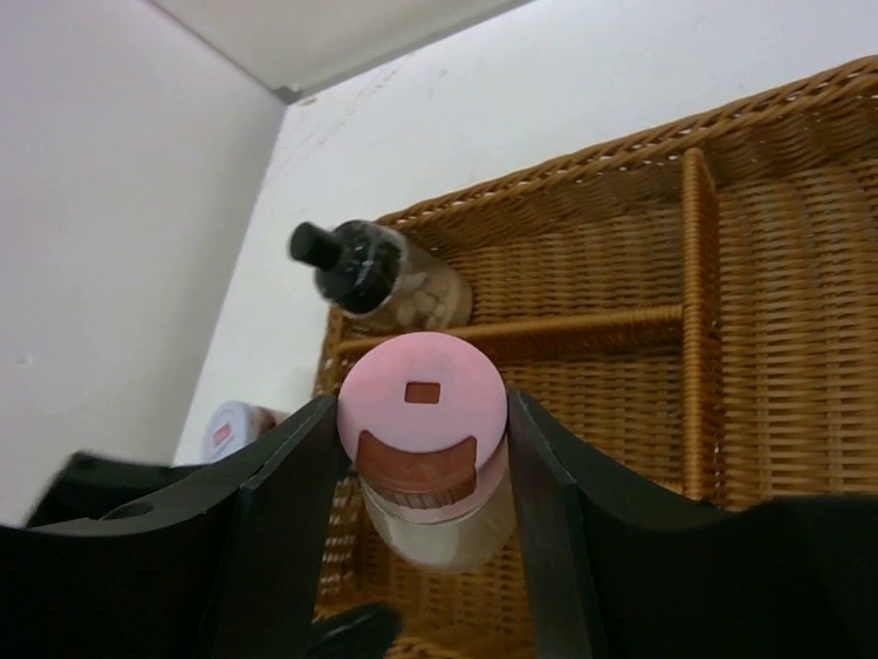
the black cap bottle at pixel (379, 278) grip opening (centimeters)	6.0
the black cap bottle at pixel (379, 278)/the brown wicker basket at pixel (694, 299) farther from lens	black cap bottle
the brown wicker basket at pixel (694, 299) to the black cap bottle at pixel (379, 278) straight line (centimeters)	17.7
